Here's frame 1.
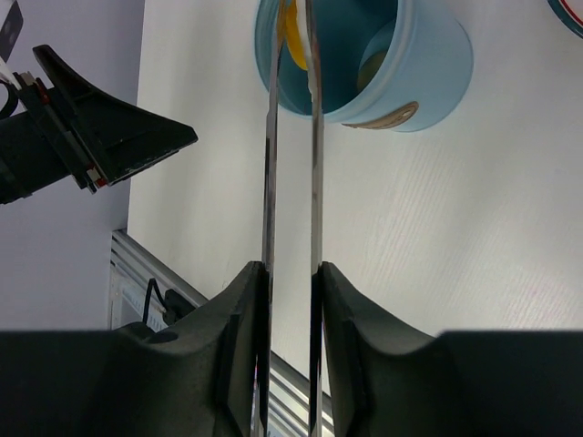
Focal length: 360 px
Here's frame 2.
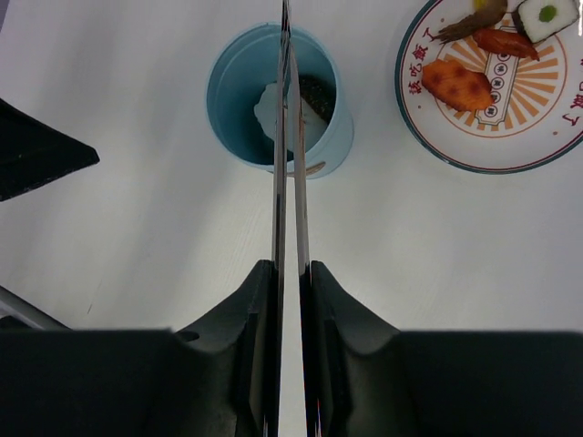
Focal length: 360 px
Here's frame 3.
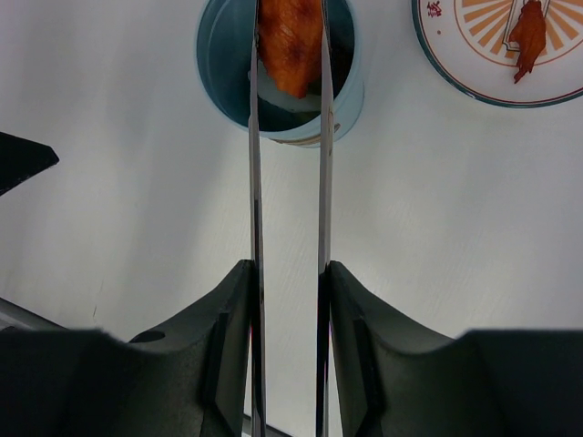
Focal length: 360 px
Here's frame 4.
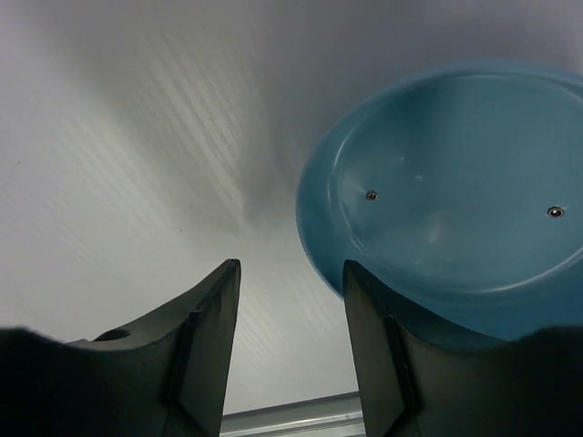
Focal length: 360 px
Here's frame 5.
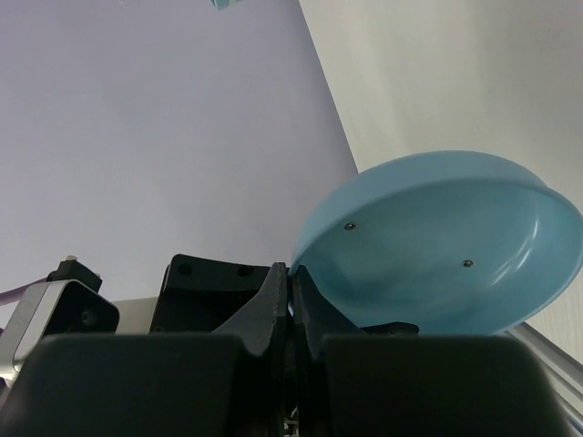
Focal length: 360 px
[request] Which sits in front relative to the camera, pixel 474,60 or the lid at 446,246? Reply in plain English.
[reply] Of pixel 474,60 and the lid at 446,246, the camera is closer to the lid at 446,246.
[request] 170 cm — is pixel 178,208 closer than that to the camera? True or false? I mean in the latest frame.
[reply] true
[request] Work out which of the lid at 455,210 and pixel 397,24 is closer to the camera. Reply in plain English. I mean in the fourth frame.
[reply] The lid at 455,210 and pixel 397,24 differ in depth, and the closer of them is pixel 397,24.
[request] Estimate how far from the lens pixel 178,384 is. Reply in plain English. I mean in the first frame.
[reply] The estimated depth of pixel 178,384 from the camera is 4.9 cm.
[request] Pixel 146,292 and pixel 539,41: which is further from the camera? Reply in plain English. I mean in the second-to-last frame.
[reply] Seen from the camera, of pixel 146,292 and pixel 539,41 the further one is pixel 146,292.
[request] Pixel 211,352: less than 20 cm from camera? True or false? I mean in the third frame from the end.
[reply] true
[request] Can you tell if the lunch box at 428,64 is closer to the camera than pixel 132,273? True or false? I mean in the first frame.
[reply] true
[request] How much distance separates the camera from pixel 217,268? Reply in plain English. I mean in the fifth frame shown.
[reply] The camera is separated from pixel 217,268 by 20.3 cm.
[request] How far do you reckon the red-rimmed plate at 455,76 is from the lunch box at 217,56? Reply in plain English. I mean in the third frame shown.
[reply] The lunch box at 217,56 lies at a distance from the red-rimmed plate at 455,76 of about 21.4 cm.
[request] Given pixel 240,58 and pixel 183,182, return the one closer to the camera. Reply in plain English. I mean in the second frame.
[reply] Looking at pixel 240,58 and pixel 183,182, the camera sits closer to pixel 240,58.
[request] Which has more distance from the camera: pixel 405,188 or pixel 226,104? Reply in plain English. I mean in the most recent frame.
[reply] From the camera's viewpoint, the farther of pixel 226,104 and pixel 405,188 is pixel 226,104.
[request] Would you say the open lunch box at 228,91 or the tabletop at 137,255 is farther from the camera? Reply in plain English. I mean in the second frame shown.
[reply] When the open lunch box at 228,91 and the tabletop at 137,255 are compared by camera distance, the farther is the tabletop.
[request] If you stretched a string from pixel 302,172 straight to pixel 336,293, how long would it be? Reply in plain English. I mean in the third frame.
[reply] Going straight from pixel 302,172 to pixel 336,293 covers 26.9 cm.
